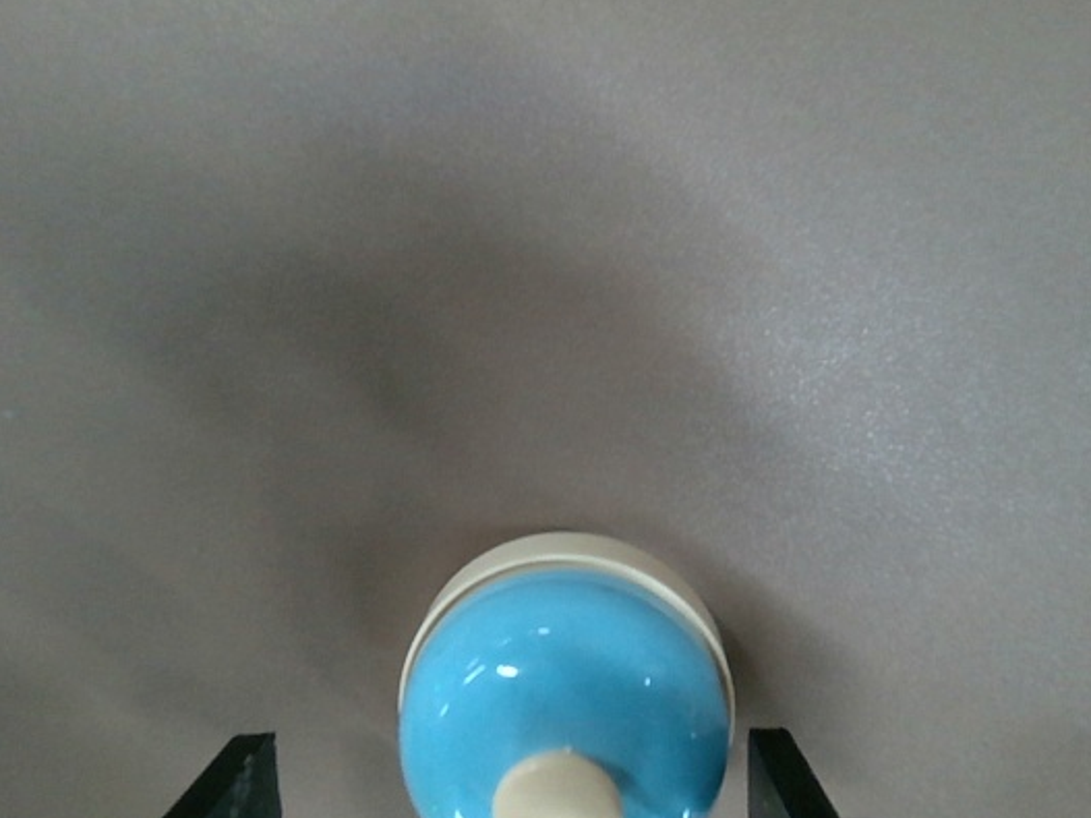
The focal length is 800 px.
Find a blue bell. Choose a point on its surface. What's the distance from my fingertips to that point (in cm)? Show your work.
Where the fingertips would meet: at (513, 746), depth ≈ 16.4 cm
Blue bell: at (566, 711), depth ≈ 12.1 cm
Ahead = object depth − fingertip depth = 12.1 − 16.4 = -4.3 cm
Right of the fingertips ≈ 1.1 cm
Down from the fingertips ≈ -2.1 cm
Total distance = √(ahead² + right² + down²) = √((-4.3)² + 1.1² + (-2.1)²) = 4.9 cm
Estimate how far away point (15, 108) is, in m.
0.14
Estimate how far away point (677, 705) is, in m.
0.12
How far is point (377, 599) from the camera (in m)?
0.16
